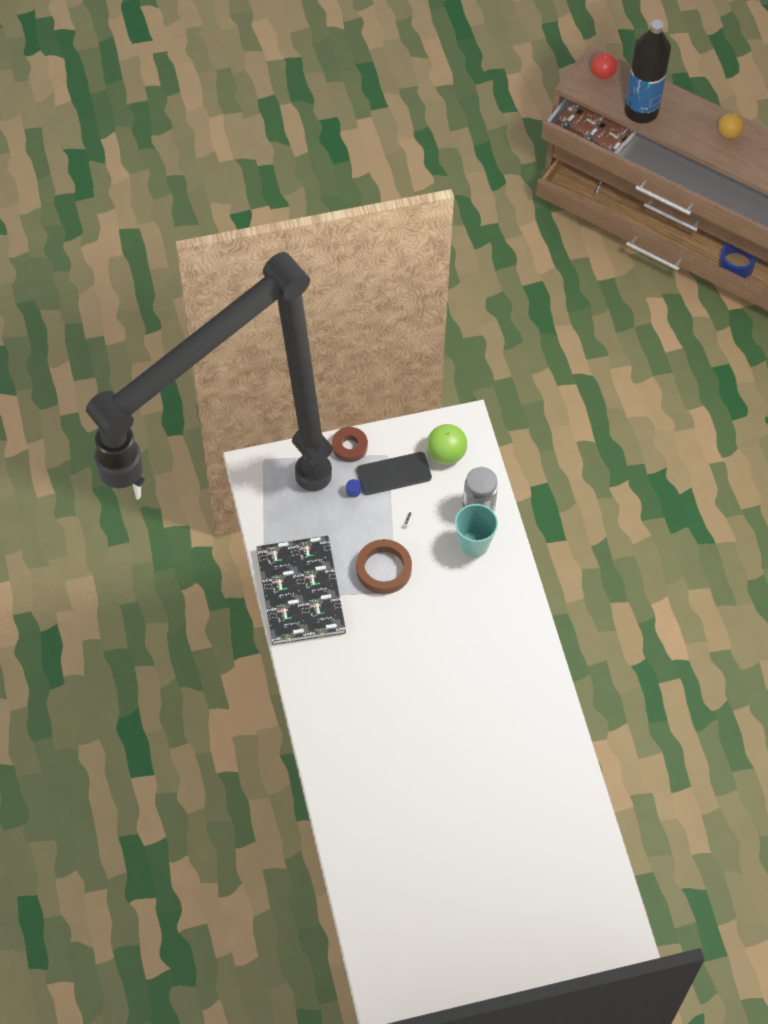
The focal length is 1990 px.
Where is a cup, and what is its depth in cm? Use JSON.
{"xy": [475, 529], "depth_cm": 388.8}
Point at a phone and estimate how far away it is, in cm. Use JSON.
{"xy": [394, 473], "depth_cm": 395.1}
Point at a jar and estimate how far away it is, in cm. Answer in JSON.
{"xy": [480, 488], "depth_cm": 381.7}
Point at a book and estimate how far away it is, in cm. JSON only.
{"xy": [300, 590], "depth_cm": 381.5}
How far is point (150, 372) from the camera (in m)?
3.290
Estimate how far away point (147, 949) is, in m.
4.425
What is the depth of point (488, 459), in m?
3.979
